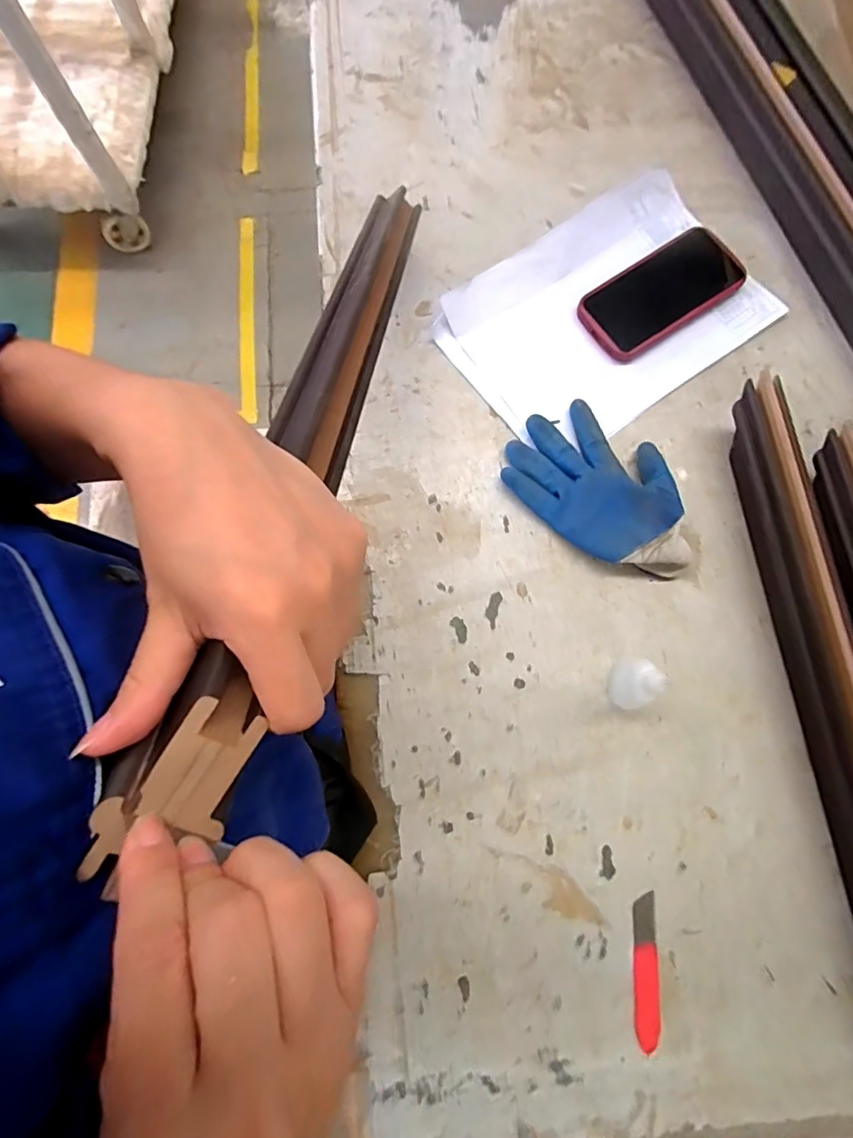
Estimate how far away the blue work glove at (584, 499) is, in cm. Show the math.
Edge pixels: (505, 446), (691, 560)
Physical span across the view ≈ 19.9 cm
Span in the image = √((691 − 505)² + (560 − 446)²) = 218 px
Focal length ≈ 510 px
Depth = focal length × physical span ÷ span in the image = 510 × 19.9 ÷ 218 = 46.6 cm
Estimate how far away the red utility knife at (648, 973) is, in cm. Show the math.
Edge pixels: (643, 894), (649, 1055)
Physical span across the view ≈ 12.6 cm
Span in the image = √((649 − 643)² + (1055 − 894)²) = 161 px
Depth = focal length × physical span ÷ span in the image = 510 × 12.6 ÷ 161 = 39.9 cm
